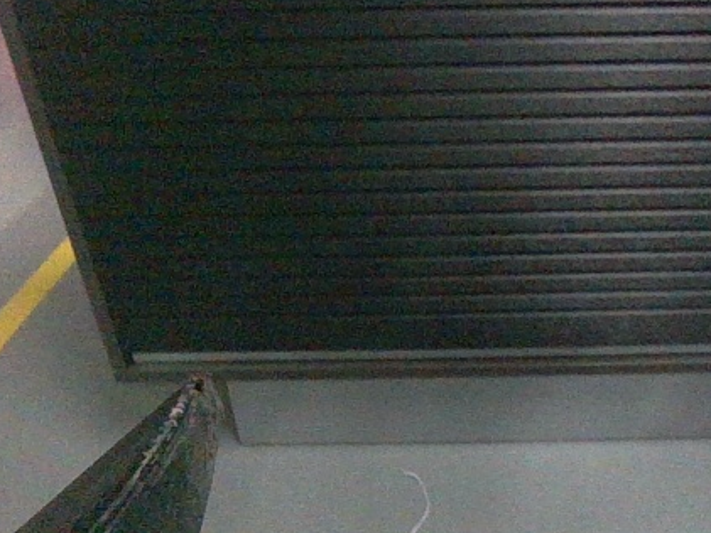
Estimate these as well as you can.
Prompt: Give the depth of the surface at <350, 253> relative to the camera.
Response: 25.1 in

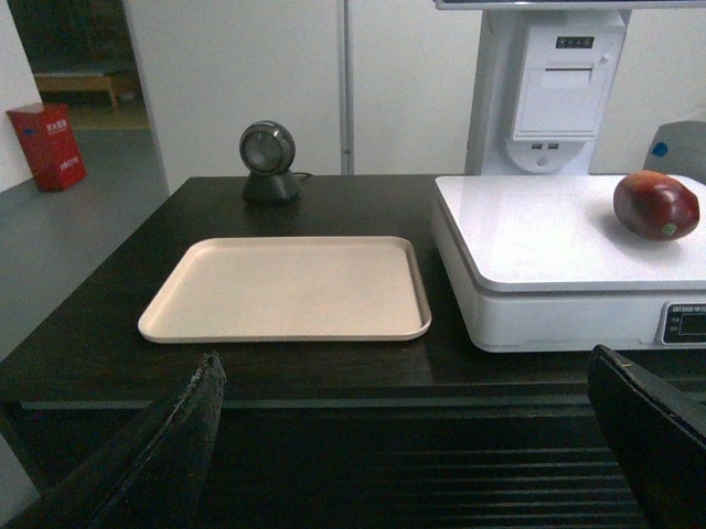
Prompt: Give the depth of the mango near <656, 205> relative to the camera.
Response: 15.8 in

